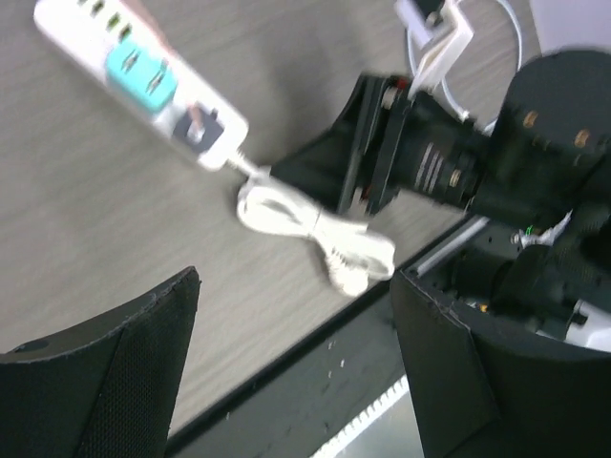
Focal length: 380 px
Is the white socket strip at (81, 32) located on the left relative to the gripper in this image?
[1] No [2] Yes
2

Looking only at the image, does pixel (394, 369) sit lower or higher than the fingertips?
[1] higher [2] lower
2

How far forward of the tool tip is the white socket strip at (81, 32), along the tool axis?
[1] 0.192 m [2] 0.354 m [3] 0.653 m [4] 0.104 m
1

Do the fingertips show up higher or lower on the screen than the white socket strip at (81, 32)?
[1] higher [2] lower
2

